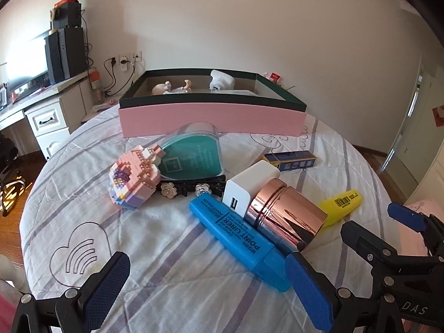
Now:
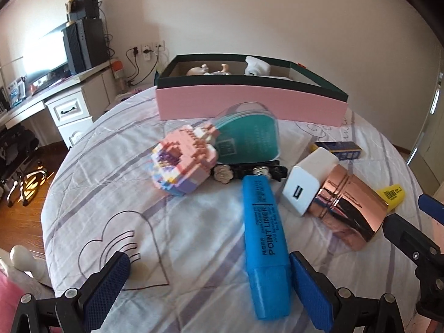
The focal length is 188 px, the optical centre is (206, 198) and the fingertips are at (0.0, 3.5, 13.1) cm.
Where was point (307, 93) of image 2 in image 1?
[263, 107]
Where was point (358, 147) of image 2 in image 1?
[313, 156]
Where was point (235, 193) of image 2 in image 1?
[179, 206]
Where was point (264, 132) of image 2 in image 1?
[206, 151]
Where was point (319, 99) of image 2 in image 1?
[275, 111]
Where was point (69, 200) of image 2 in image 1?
[43, 212]
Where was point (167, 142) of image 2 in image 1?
[121, 161]
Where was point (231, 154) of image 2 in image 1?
[177, 170]
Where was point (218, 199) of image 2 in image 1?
[163, 212]
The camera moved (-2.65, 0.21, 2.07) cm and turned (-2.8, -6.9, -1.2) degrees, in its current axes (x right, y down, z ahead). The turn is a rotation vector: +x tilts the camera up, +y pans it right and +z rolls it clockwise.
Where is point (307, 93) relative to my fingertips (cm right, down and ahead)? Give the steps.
In image 1: (263, 107)
Lens distortion: too large to triangulate
Depth by eye ≈ 19.7 cm
Right of the camera ≈ 13.6 cm
Down from the camera ≈ -14.1 cm
Offset = (right, down, depth) − fingertips = (13.6, -14.1, 19.7) − (0.0, 3.5, 13.1) = (13.6, -17.6, 6.6) cm
Is that point where the fingertips would close? no
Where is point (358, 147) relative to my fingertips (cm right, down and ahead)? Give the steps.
In image 1: (313, 156)
Lens distortion: too large to triangulate
Depth by eye ≈ 17.2 cm
Right of the camera ≈ 19.3 cm
Down from the camera ≈ -6.5 cm
Offset = (right, down, depth) − fingertips = (19.3, -6.5, 17.2) − (0.0, 3.5, 13.1) = (19.3, -10.0, 4.1) cm
Is that point where the fingertips would close? no
